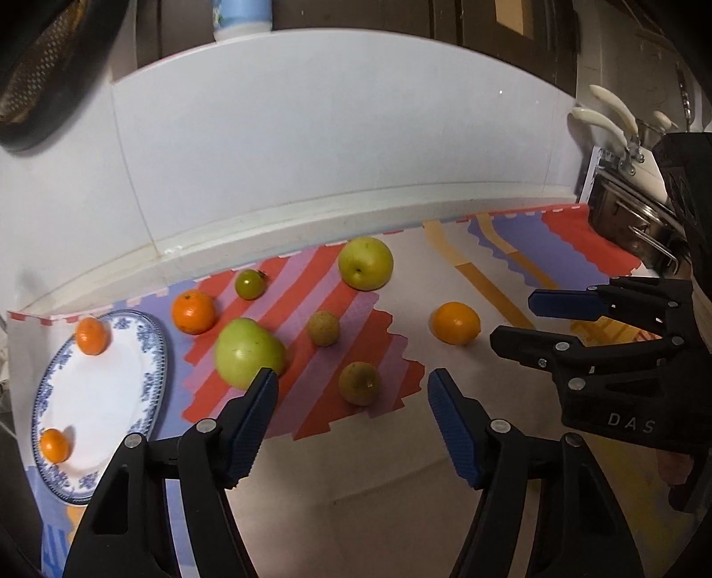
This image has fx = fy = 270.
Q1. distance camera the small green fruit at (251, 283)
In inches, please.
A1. The depth is 9.5 inches.

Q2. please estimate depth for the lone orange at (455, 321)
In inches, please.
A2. I'd say 7.6 inches.

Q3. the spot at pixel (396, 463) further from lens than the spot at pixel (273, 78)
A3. No.

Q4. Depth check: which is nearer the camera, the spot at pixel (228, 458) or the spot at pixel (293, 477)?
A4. It looks like the spot at pixel (228, 458) is nearer.

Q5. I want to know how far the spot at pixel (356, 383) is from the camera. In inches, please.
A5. Close to 6.4 inches.

